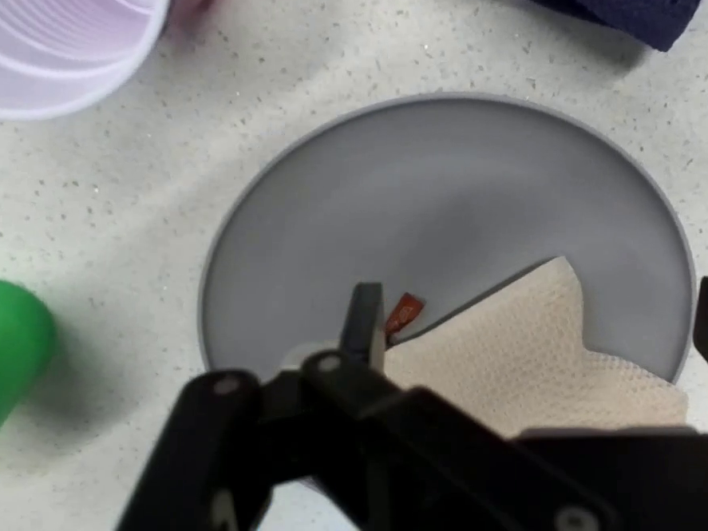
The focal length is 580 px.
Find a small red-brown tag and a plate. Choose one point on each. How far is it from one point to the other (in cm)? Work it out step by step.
Small red-brown tag: at (403, 314), depth ~ 31.4 cm
Plate: at (434, 171), depth ~ 28.7 cm
Difference in the image plane ~ 7.6 cm
Depth difference = 31.4 - 28.7 = 2.7 cm
Total distance = sqrt(difference in the image plane**2 + depth difference**2) = sqrt(7.6**2 + 2.7**2) = 8.1 cm
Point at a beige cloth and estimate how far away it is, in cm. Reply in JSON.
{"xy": [510, 347], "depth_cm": 29.4}
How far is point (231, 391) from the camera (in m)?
0.104
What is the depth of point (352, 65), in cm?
26.8
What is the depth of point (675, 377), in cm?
33.1
